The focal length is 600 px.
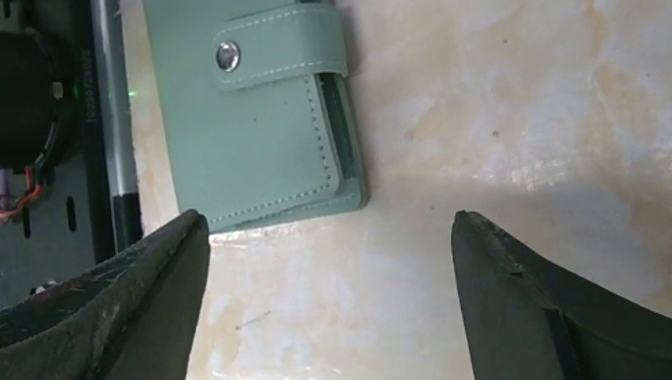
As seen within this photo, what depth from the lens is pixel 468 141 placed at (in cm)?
16.4

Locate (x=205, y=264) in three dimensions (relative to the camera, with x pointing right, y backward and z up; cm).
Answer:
(-3.2, -14.7, -1.8)

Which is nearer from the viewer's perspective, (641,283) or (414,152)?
(641,283)

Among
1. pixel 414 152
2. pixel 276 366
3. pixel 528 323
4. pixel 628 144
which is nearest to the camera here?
pixel 528 323

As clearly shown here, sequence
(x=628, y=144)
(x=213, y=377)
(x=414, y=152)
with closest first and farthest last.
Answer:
(x=628, y=144) → (x=414, y=152) → (x=213, y=377)

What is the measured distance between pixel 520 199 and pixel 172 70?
0.424ft

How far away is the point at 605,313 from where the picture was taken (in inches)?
3.27

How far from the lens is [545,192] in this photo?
15.3 centimetres

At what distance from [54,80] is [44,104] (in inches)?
0.51

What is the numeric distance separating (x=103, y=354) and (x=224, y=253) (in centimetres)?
14.0

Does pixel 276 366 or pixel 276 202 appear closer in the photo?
pixel 276 202

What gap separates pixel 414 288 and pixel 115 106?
158 mm

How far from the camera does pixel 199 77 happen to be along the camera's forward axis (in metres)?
0.20

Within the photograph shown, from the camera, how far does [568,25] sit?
0.477 feet

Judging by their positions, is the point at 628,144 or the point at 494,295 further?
the point at 628,144

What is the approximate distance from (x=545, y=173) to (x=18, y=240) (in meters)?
0.26

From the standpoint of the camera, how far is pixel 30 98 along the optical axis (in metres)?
0.25

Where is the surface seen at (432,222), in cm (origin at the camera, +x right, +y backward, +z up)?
(2.8, -17.3, -0.9)

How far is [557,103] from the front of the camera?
14.9 cm

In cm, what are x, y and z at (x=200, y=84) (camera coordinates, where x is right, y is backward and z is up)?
(-4.6, -20.3, 3.6)

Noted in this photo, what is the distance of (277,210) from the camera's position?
186mm

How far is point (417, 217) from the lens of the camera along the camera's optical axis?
0.578ft
